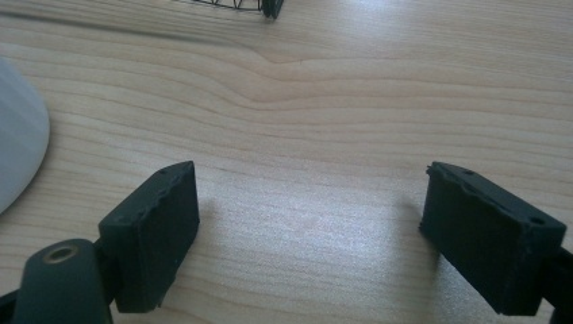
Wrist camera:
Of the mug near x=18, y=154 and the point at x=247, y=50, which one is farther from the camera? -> The point at x=247, y=50.
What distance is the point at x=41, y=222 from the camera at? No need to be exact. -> Approx. 10 cm.
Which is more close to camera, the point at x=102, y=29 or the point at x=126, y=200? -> The point at x=126, y=200.
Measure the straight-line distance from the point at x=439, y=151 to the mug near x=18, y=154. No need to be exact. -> Approx. 16 cm.
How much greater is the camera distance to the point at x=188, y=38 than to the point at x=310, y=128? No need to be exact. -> Approx. 3 cm.
